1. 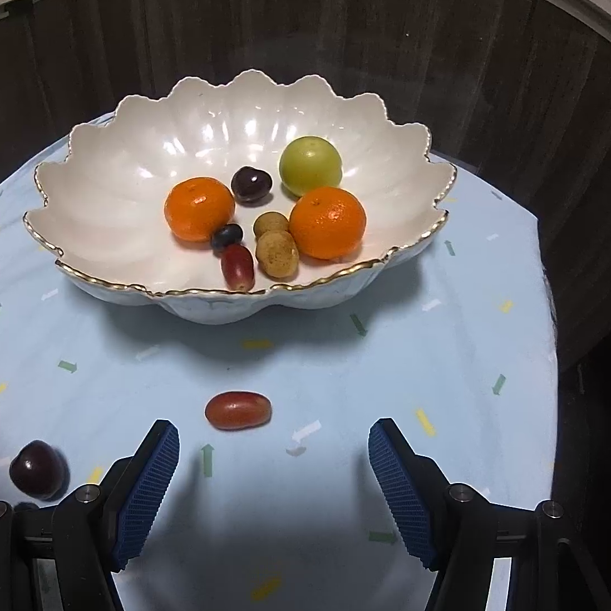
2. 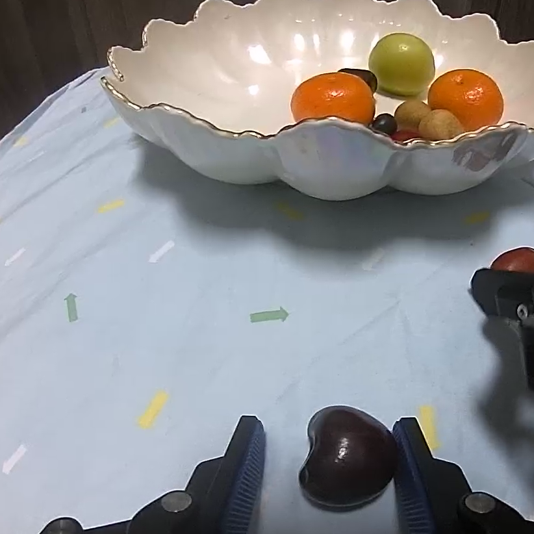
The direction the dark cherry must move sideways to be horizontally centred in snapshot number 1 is right.
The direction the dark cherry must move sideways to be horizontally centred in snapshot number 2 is left.
